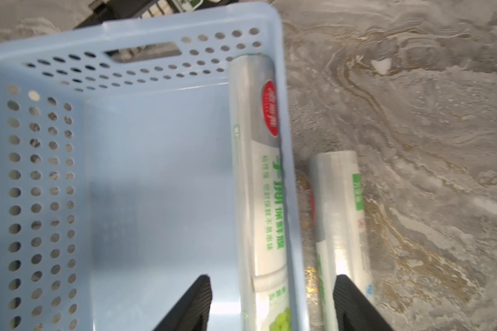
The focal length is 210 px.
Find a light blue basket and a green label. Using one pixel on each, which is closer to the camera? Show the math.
Light blue basket: at (117, 187), depth ~ 23.7 cm
Green label: at (355, 176), depth ~ 19.3 cm
Comparison: 19.3 < 23.7
Answer: green label
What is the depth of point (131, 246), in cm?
23.2
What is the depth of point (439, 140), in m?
0.230
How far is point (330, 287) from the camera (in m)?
0.190
